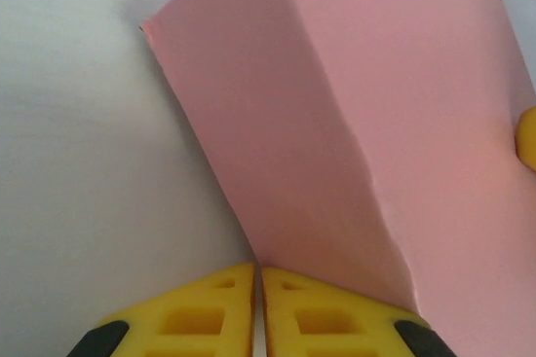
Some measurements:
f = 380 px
How would the gripper need to translate, in its own coordinates, for its tips to touch the paper box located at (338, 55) (centimeters)? Roughly is fine. Just the number. Count right and up and forward as positive.
(+1, +5, +0)
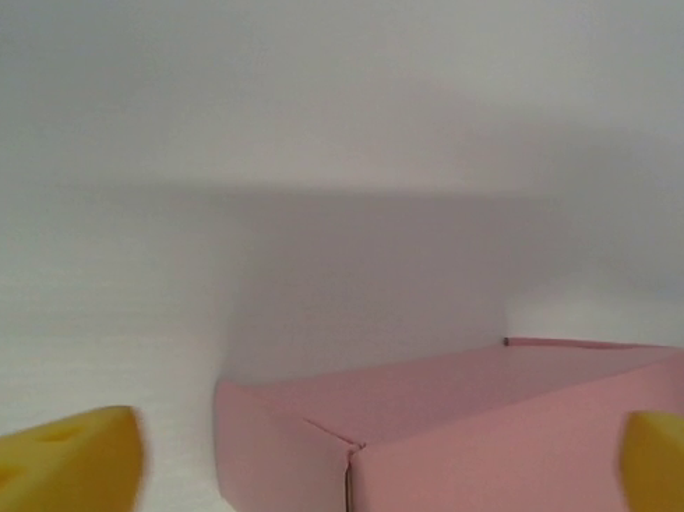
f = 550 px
How would the gripper need to translate, in its own coordinates, for its tips to touch the paper box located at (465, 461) (centimeters)? Roughly is fine. Just the number. Count right and up and forward as positive.
(+2, -4, +3)
